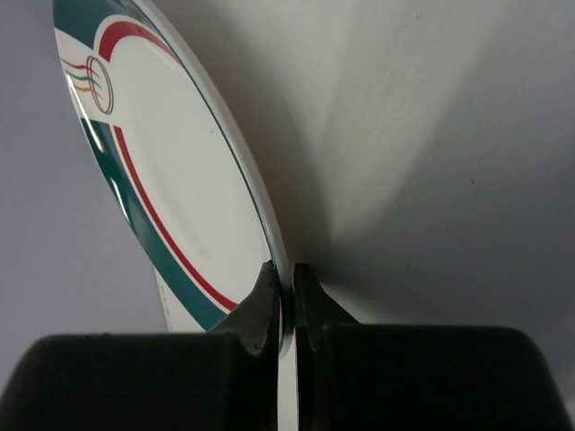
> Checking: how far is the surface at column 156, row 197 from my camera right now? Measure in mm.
approximately 223 mm
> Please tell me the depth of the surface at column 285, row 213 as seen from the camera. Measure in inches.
approximately 5.2 in
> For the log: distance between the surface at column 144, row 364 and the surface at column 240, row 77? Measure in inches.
approximately 4.1 in
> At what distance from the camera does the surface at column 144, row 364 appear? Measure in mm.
approximately 33 mm
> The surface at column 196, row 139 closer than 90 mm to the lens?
no
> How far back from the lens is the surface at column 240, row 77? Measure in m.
approximately 0.118 m
